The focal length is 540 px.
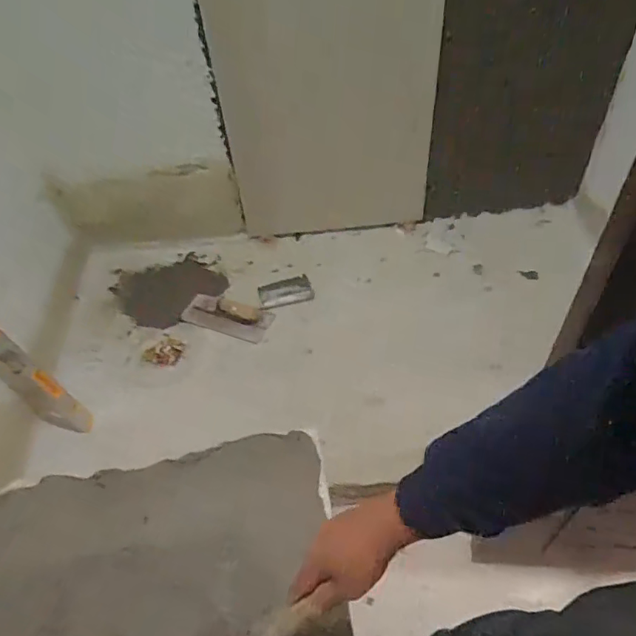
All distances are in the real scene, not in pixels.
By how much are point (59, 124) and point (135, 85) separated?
1.044 ft

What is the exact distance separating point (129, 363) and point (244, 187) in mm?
686

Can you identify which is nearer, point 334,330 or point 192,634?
point 192,634

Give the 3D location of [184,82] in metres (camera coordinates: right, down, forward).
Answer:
(-0.398, -0.703, 1.598)

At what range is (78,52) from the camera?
5.132 ft

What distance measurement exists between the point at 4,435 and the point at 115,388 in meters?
0.304

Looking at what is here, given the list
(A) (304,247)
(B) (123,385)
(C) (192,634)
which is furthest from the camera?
(A) (304,247)

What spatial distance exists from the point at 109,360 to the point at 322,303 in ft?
2.141

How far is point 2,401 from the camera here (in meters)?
1.269

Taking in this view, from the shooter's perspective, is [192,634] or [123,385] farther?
[123,385]

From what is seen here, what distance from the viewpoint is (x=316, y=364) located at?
1519 mm

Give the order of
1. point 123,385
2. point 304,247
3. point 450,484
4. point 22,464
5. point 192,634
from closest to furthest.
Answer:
1. point 450,484
2. point 192,634
3. point 22,464
4. point 123,385
5. point 304,247

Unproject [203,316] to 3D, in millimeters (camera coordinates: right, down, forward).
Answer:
(-344, -6, 1613)

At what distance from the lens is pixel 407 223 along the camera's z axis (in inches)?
71.54

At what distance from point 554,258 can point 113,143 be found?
150.6 cm

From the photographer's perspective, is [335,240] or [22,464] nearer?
[22,464]

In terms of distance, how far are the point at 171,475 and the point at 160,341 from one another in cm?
82.4

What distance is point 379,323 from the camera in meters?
1.565

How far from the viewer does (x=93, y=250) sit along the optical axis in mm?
1824

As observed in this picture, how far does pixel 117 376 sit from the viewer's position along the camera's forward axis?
1515mm

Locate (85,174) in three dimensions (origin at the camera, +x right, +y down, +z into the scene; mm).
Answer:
(-839, -519, 1931)

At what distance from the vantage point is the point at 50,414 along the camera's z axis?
134.2 centimetres

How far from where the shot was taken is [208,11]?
49.35 inches
